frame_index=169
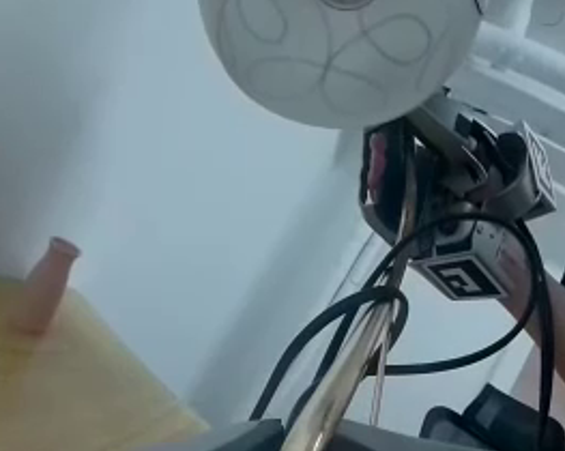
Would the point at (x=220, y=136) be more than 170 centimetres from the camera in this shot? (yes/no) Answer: No.
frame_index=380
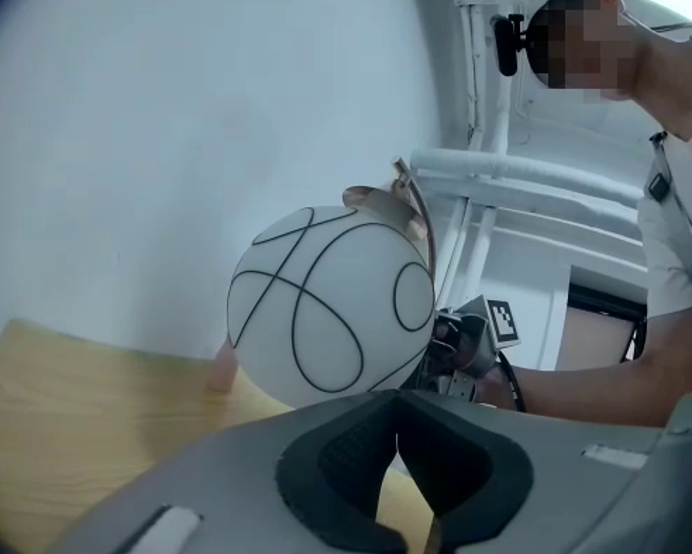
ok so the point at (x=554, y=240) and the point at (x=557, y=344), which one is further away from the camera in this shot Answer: The point at (x=554, y=240) is further.
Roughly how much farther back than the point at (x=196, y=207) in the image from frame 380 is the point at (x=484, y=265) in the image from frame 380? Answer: That's about 76.7 centimetres.
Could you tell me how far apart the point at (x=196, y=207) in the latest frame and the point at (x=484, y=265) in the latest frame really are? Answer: approx 142.0 centimetres
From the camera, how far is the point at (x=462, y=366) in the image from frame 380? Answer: It's roughly 19.4 centimetres from the lens.
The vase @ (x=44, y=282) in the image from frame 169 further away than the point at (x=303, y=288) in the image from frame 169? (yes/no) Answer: No.
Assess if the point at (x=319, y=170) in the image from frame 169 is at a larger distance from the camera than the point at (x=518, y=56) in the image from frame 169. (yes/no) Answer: Yes.
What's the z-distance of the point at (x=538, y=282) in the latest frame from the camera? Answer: I'd say 99.8 centimetres.
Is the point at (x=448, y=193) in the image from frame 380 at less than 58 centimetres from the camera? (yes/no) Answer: No.
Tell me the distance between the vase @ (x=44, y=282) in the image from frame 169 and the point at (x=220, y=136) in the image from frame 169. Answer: Best guess: 49.7 centimetres.
